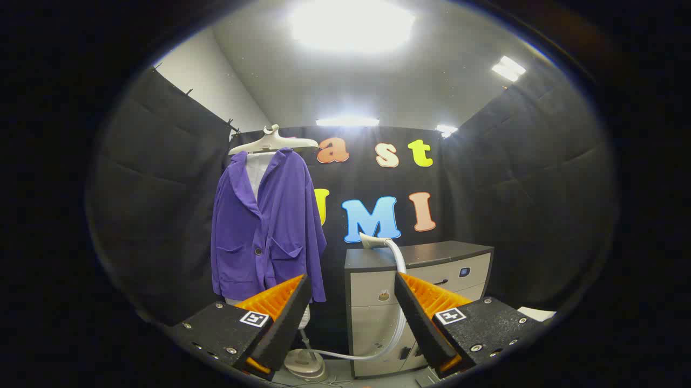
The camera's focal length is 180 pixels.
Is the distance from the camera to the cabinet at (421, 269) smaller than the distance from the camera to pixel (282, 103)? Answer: Yes.
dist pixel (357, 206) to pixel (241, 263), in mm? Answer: 786
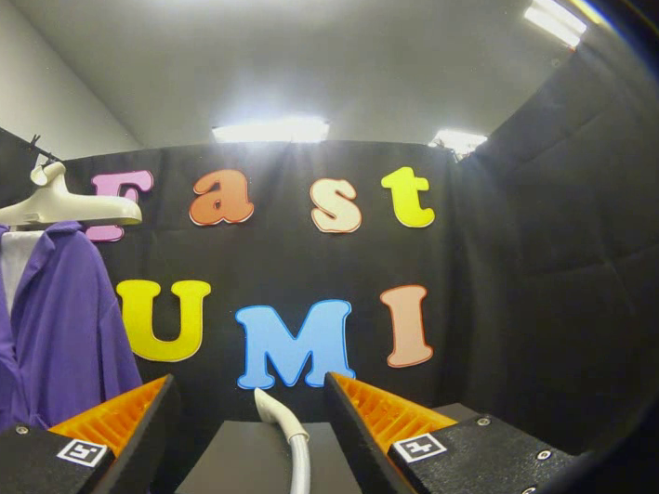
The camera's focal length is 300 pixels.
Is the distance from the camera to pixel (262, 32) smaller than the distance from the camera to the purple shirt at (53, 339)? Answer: No.
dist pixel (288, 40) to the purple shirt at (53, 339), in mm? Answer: 2219
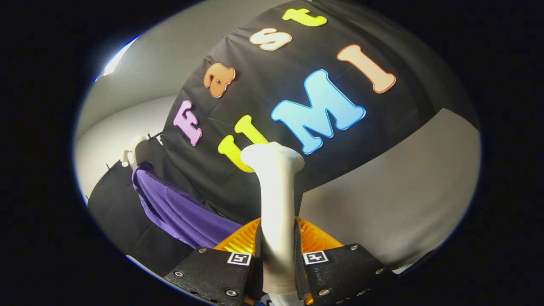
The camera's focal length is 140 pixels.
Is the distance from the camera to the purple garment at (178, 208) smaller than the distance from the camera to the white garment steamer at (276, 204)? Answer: No.
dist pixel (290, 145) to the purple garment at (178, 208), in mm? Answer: 555
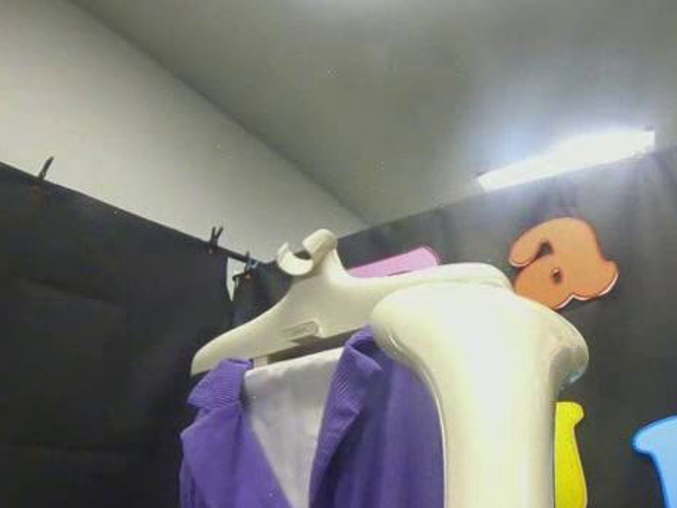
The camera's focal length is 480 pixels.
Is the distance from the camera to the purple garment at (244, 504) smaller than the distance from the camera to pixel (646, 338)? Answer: Yes.
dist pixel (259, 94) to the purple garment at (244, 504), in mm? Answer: 2296
